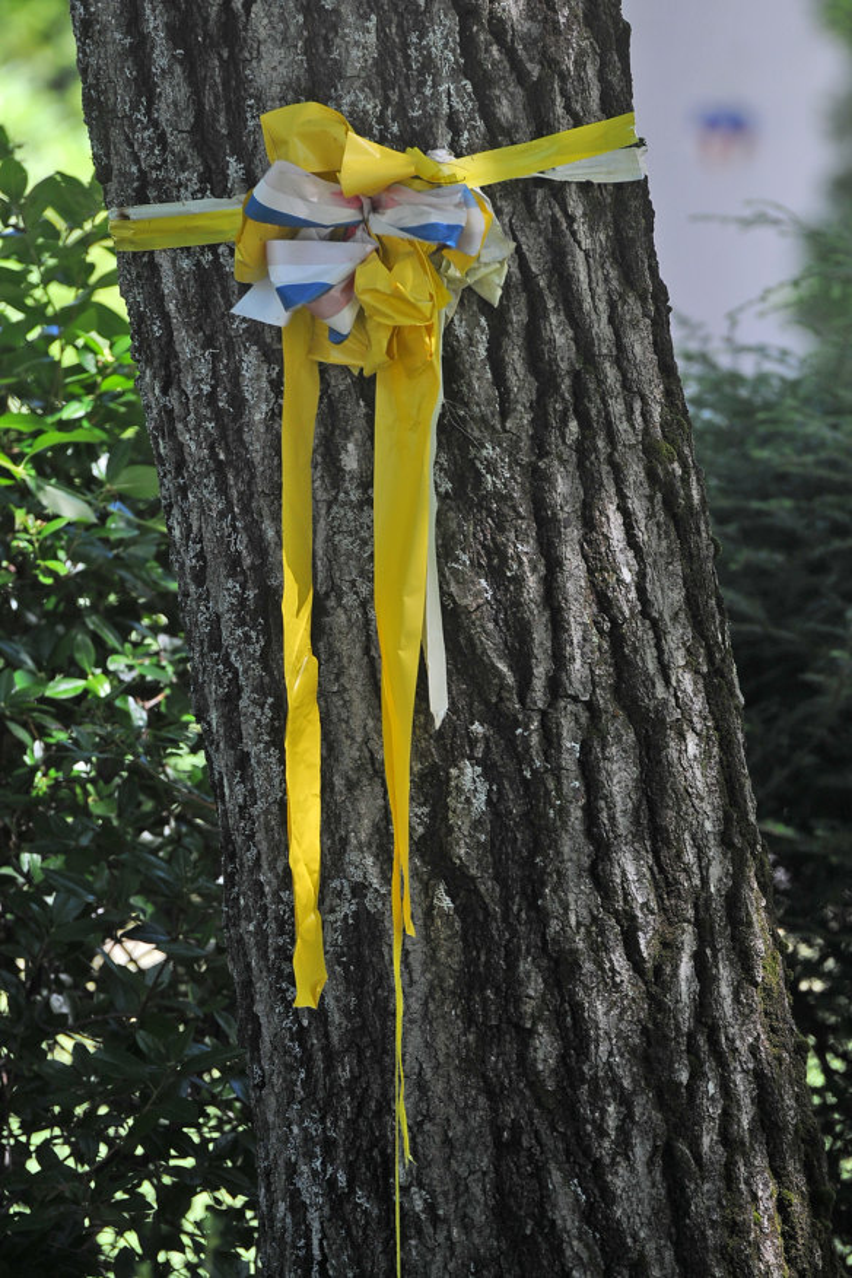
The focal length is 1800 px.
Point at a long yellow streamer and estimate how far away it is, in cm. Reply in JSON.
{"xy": [299, 655], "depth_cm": 147.6}
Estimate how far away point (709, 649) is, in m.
1.580
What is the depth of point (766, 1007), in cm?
159.2
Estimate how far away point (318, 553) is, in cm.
149.2
